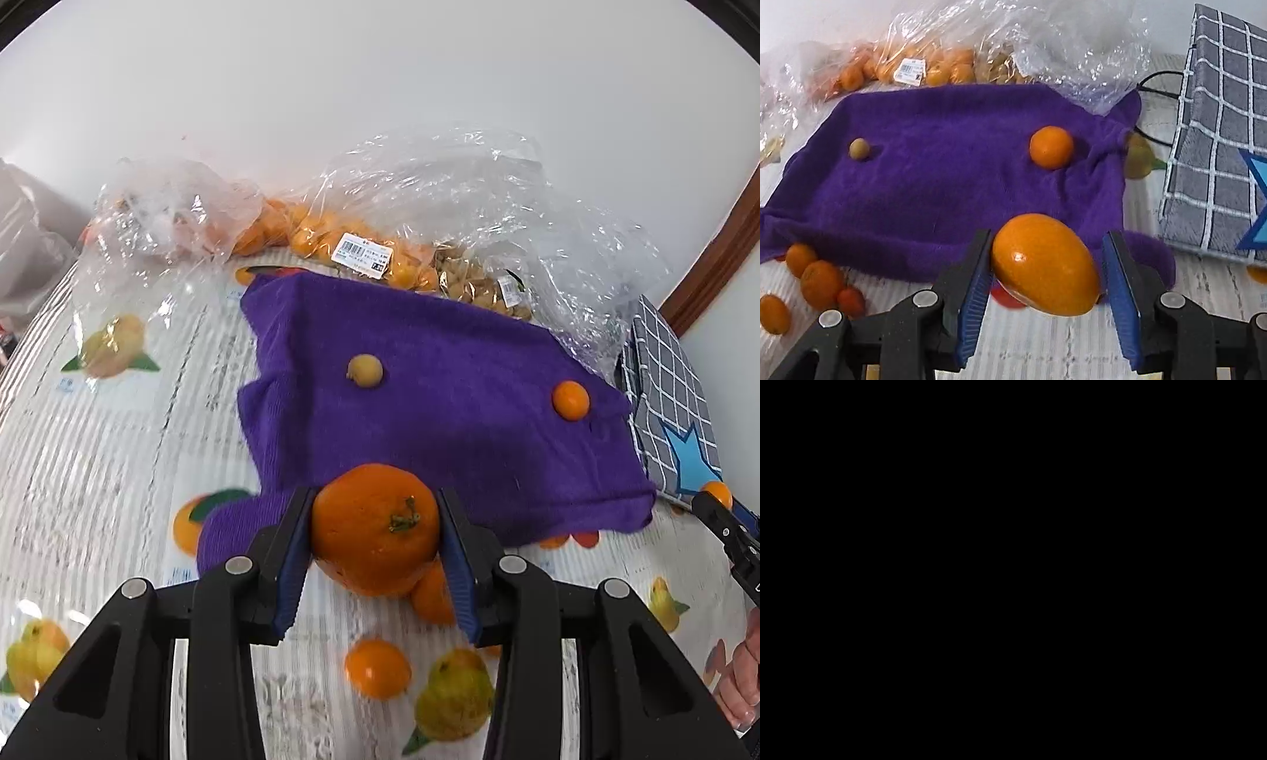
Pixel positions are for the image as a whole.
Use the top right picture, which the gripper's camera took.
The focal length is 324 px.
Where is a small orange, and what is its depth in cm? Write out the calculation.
Pixel: (1052, 147)
Edges: (1028, 148), (1074, 148)
Size in pixels = 1074 - 1028 = 46 px
True size ~ 4.1 cm
Depth = focal length * true size / size in pixels = 324 * 4.1 / 46 = 28.9 cm
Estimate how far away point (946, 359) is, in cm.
6.3
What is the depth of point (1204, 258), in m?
0.219
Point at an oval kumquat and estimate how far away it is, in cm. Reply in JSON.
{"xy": [1046, 264], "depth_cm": 10.0}
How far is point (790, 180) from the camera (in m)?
0.258
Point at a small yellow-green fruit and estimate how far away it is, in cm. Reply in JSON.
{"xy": [859, 148], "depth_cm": 30.7}
